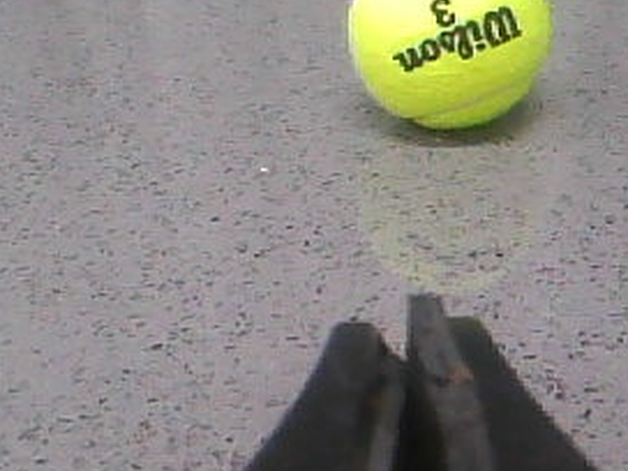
Question: Measured from the camera, is pixel (x=596, y=153) farther than pixel (x=107, y=349)? Reply YES or NO.
Answer: YES

Question: Pixel (x=578, y=167) and pixel (x=566, y=174): distance? Report lengths in cm. Leave out the unit.
Answer: 0.6

Question: Would you say pixel (x=601, y=322) or pixel (x=566, y=174) is farther from the camera?
Answer: pixel (x=566, y=174)

